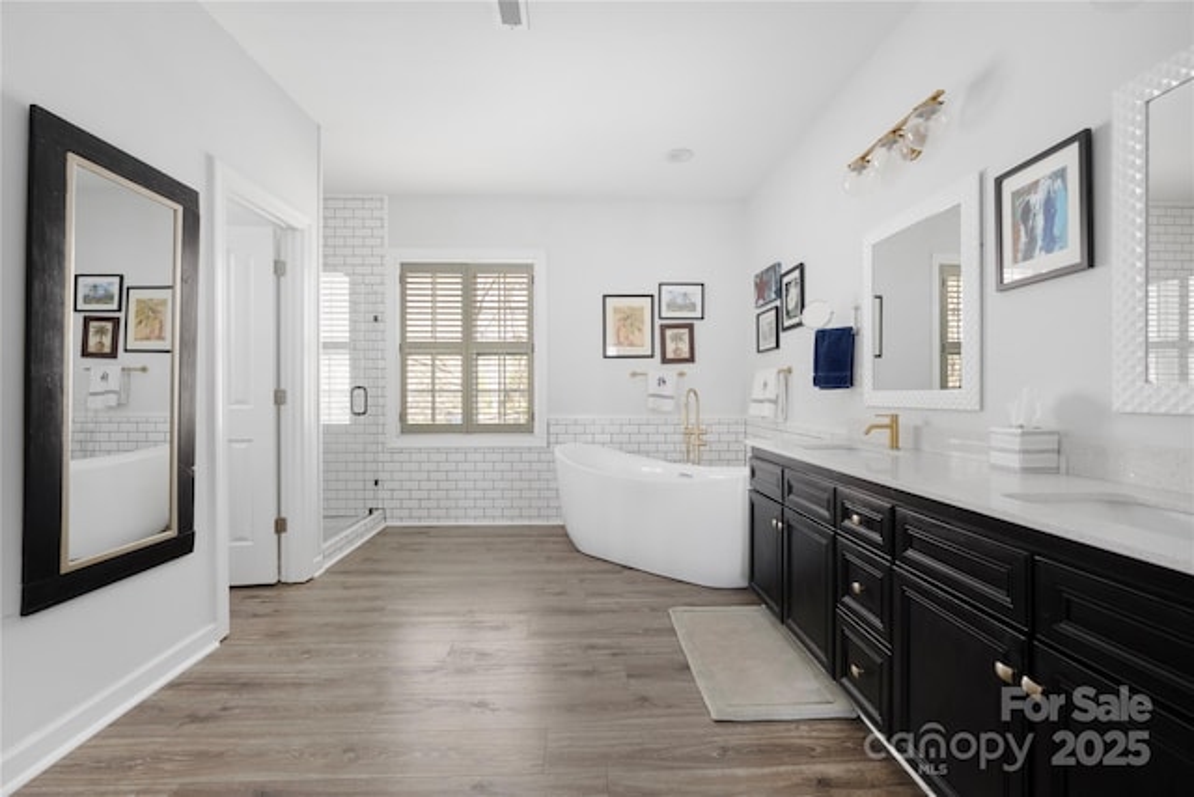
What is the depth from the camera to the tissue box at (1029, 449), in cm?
190.5
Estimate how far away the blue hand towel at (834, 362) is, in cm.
332.4
